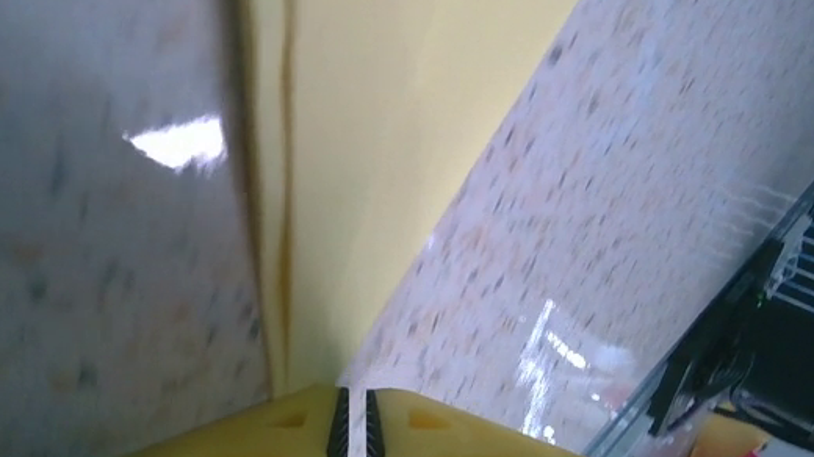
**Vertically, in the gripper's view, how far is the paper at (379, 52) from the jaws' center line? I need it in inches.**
You need 2.2 inches up.

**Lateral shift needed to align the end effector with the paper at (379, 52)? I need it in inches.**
Approximately 0.1 inches right.

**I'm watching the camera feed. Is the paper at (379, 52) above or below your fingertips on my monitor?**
The paper at (379, 52) appears above the fingertips in the shot.

